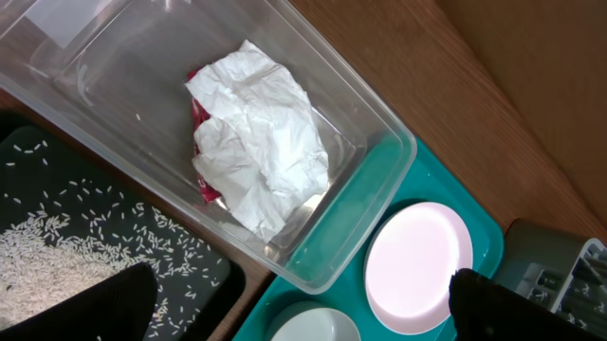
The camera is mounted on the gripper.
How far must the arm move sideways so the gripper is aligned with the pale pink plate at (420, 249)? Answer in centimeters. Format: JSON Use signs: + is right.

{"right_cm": 17}

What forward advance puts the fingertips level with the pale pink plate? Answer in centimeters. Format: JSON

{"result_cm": 28}

